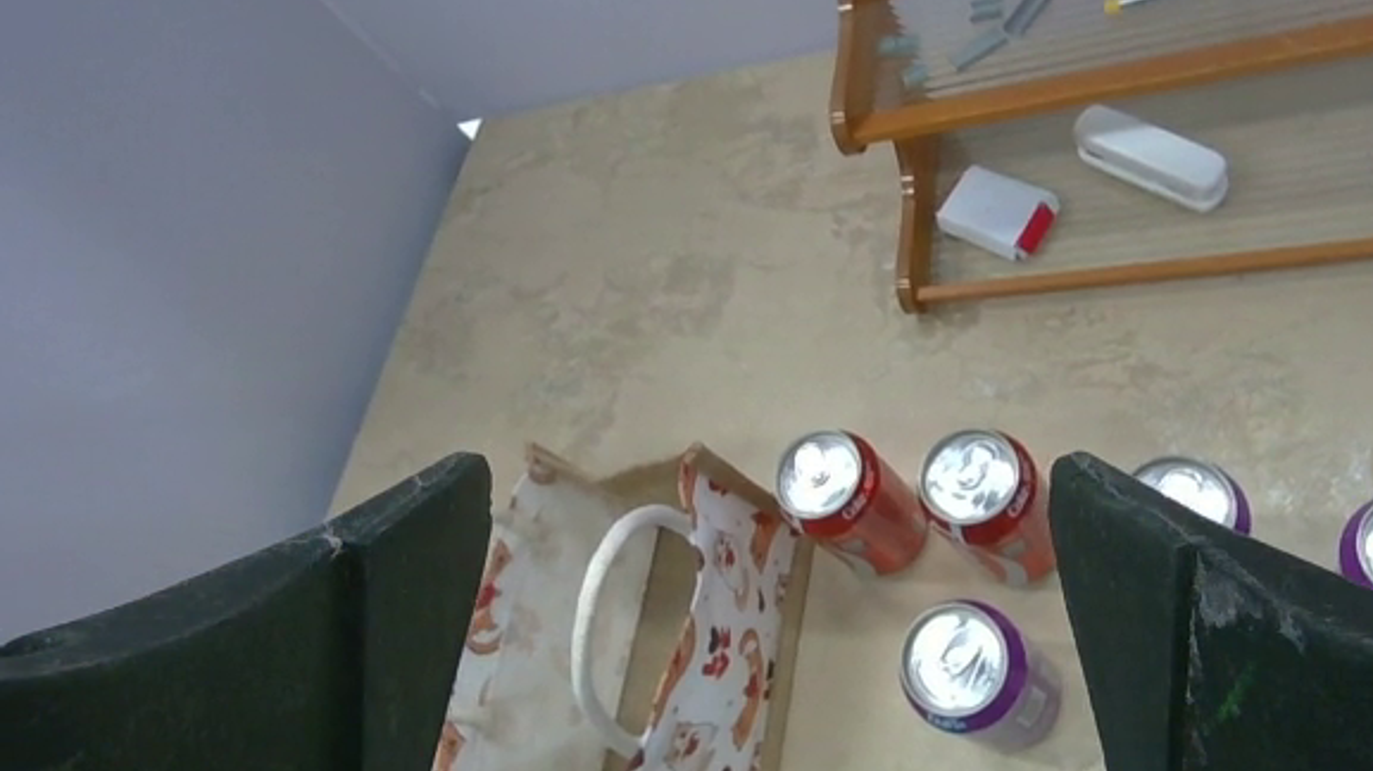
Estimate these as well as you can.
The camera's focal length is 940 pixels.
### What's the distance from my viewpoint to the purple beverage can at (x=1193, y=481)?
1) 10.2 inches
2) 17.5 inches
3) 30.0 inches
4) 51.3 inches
2

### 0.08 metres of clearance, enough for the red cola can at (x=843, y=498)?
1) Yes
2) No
1

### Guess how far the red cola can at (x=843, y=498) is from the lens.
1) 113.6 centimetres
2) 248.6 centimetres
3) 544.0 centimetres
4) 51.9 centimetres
4

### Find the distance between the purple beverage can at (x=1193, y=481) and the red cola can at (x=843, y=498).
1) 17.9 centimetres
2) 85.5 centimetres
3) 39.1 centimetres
1

